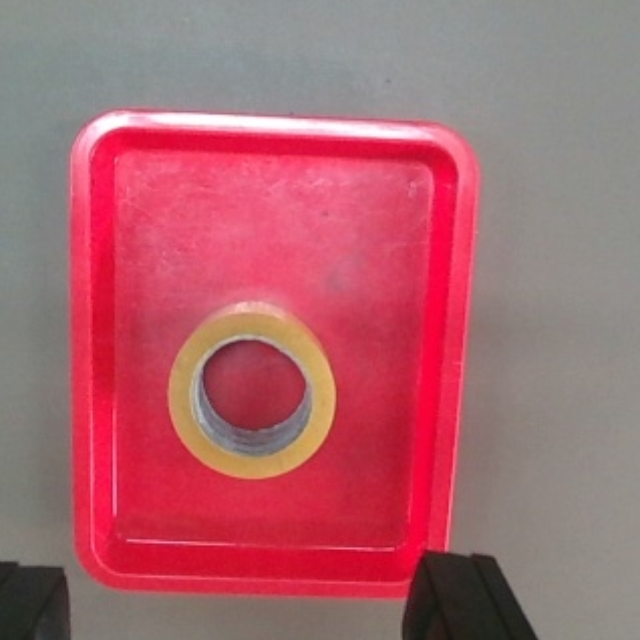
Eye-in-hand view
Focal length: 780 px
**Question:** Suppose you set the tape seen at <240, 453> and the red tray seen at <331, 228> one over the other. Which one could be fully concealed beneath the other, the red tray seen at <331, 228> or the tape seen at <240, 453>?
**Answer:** the tape

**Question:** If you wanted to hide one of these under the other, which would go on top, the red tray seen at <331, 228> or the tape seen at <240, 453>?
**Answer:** the red tray

